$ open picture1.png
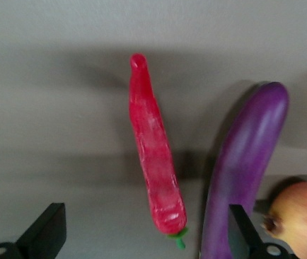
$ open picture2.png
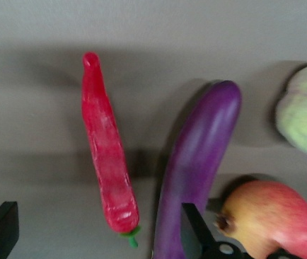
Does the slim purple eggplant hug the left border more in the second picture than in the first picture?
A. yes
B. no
A.
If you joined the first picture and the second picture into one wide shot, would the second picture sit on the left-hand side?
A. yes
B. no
B.
